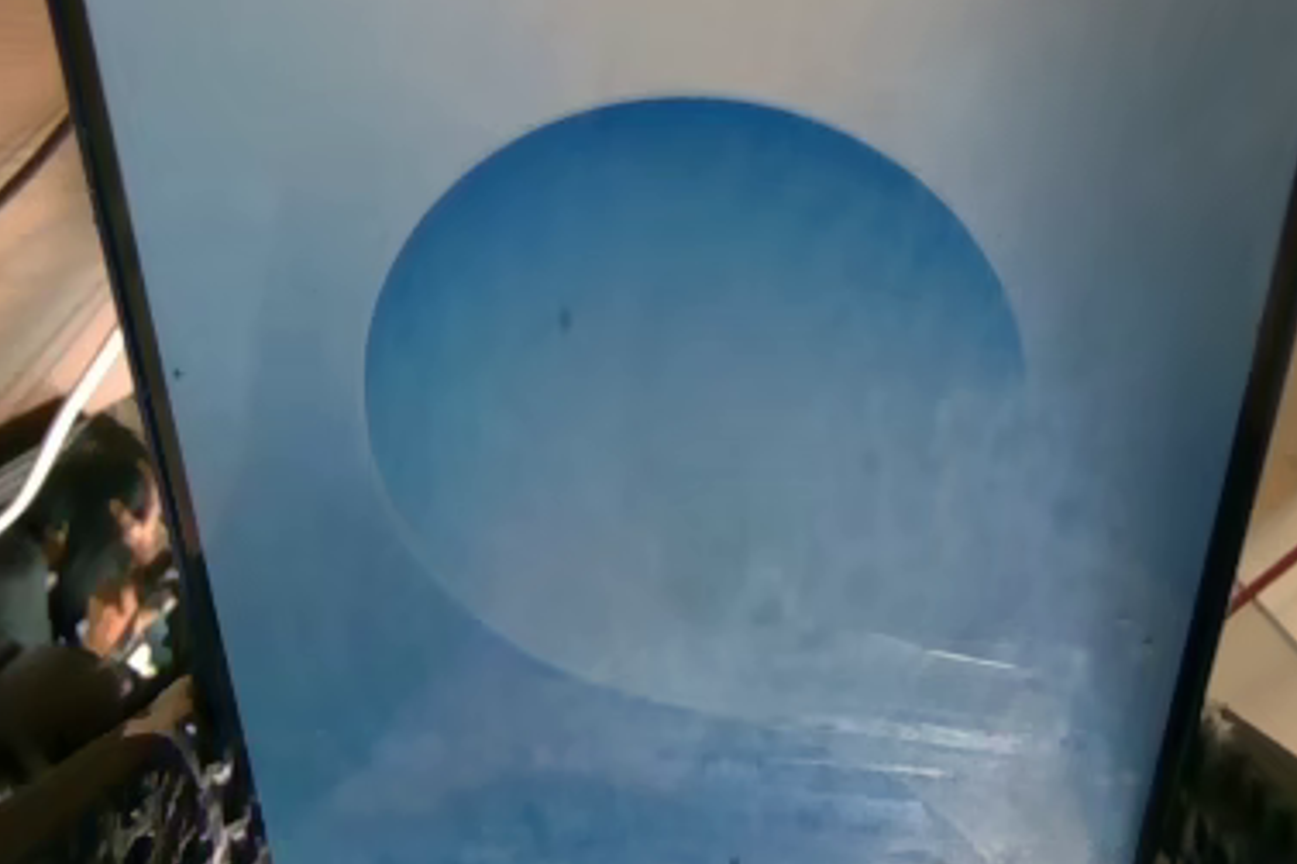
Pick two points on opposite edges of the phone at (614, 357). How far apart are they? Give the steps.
Real span ≈ 7.9 cm
Edges: (132, 357), (1284, 357)
Span in the image = 1284 − 132 = 1152 px
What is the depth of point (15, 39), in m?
0.32
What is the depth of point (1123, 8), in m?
0.07
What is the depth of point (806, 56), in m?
0.07
